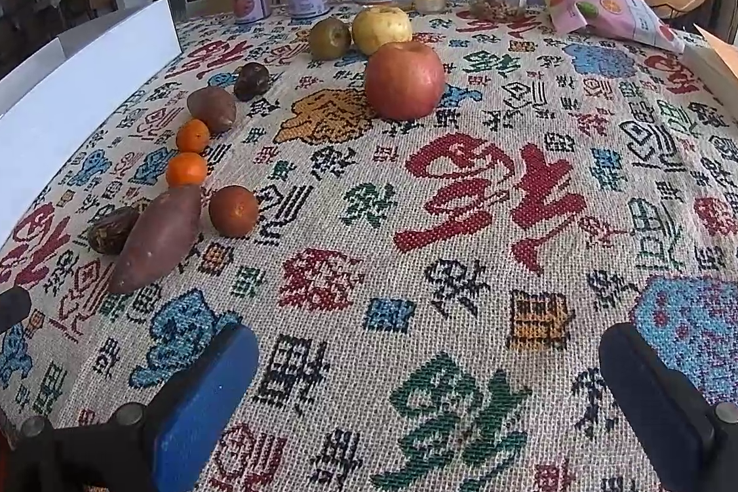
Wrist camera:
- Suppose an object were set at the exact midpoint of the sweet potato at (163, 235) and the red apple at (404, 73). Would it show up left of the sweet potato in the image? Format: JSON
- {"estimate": "no"}
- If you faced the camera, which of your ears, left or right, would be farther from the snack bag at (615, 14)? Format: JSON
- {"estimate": "right"}
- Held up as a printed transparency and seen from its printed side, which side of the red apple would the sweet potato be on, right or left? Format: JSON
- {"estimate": "left"}
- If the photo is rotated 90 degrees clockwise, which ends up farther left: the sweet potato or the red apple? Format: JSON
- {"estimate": "the sweet potato"}
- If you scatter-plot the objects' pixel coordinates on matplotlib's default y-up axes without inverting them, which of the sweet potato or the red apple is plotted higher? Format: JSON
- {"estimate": "the sweet potato"}
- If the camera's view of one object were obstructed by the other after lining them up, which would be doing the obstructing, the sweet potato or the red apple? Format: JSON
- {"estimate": "the sweet potato"}
